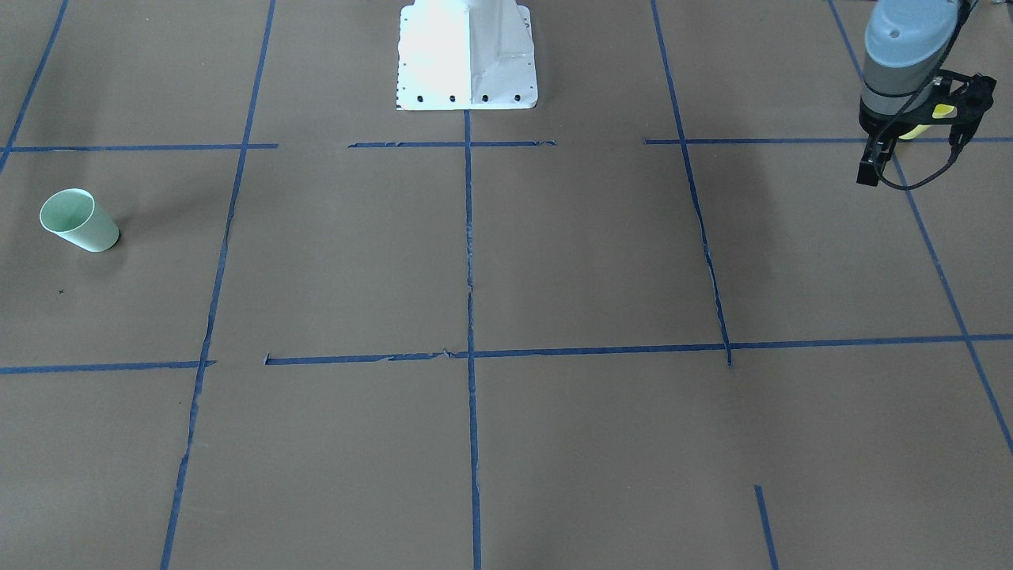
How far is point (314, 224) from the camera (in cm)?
91.9
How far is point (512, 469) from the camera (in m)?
0.771
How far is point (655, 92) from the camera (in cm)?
106.9
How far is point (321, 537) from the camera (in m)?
0.724
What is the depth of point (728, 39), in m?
1.134
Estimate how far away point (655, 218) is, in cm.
95.6
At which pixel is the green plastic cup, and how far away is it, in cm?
(73, 214), 85.1 cm
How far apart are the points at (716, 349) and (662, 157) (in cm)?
37.3
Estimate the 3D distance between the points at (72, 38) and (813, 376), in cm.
147.5
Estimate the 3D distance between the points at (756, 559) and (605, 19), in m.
1.015
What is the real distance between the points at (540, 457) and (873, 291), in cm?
62.8
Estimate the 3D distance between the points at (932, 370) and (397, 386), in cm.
83.0
